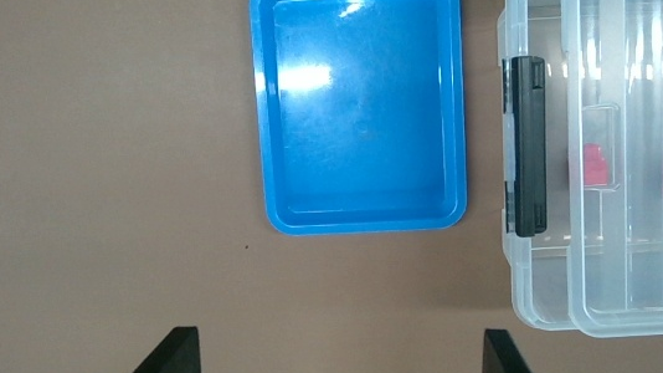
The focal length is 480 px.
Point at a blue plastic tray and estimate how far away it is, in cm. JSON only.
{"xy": [358, 49], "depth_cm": 63.2}
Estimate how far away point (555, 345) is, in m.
0.677
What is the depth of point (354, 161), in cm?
65.0
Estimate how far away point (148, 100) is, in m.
0.649
